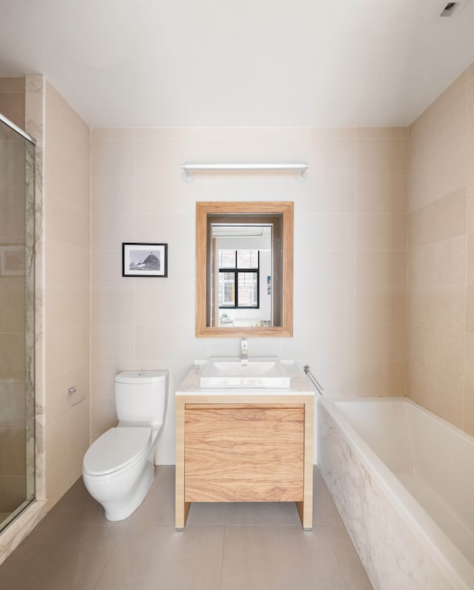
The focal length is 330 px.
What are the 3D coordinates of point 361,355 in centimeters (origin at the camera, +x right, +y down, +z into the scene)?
(89, 43, 235)

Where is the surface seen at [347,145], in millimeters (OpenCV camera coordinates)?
(781, -1060, 2333)

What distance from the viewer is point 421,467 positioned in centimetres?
201

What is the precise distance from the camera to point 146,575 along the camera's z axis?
1.47m

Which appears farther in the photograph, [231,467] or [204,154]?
[204,154]

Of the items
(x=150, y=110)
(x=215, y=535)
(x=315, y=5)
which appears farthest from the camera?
(x=150, y=110)

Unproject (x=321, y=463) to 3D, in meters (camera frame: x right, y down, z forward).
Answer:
(0.59, 1.17, 2.28)

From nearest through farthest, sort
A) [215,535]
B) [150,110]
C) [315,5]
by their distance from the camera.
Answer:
[315,5], [215,535], [150,110]

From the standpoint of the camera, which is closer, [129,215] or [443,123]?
[443,123]

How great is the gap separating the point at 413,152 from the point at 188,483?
8.29 ft

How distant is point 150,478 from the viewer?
216cm

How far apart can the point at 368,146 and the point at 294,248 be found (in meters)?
0.89

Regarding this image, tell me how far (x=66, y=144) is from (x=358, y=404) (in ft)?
8.31

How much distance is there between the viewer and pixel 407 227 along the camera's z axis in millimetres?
2329

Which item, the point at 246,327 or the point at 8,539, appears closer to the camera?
the point at 8,539

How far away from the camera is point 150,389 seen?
2.19 m

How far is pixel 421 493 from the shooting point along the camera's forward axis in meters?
1.88

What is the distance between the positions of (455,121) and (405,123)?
52 centimetres

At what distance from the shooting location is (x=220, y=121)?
226 centimetres

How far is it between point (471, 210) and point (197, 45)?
160 cm

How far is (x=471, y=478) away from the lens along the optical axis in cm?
161

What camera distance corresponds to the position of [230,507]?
1968 mm

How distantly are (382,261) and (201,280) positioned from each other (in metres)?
1.30
